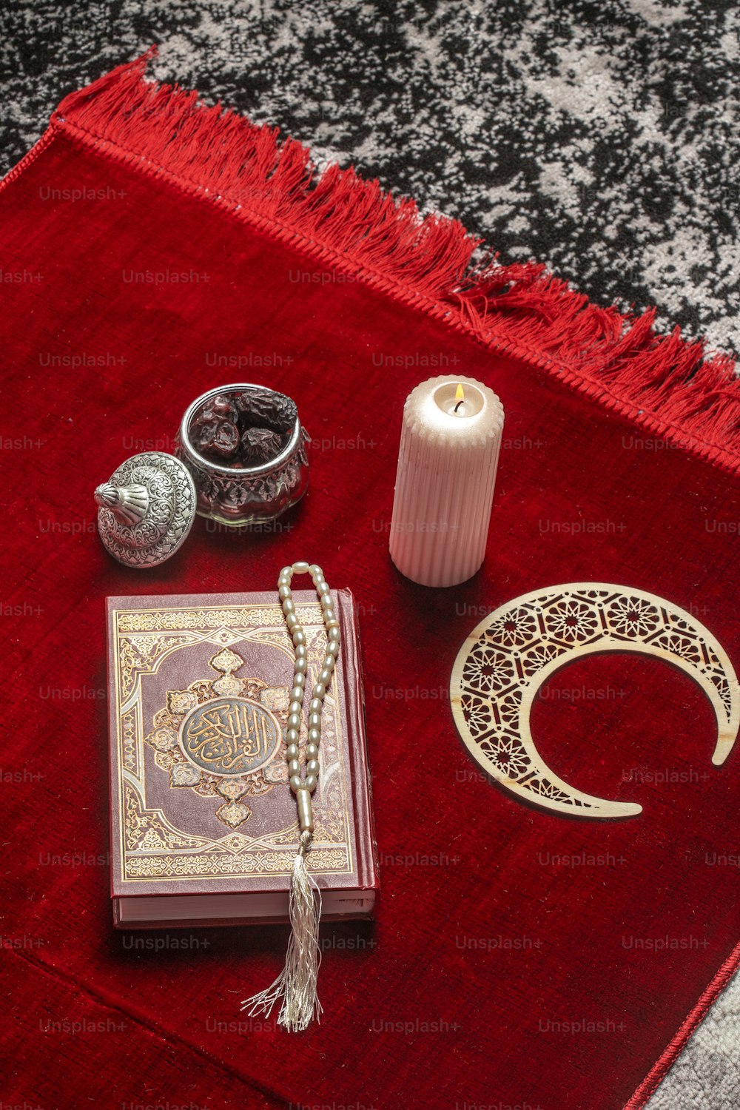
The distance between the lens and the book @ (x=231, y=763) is 109.8 centimetres.
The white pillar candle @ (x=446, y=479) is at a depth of 110.9 centimetres.
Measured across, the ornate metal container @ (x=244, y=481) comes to 7.3 centimetres.
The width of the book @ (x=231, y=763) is 14.1 centimetres.
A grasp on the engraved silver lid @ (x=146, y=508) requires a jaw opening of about 6.8 centimetres.
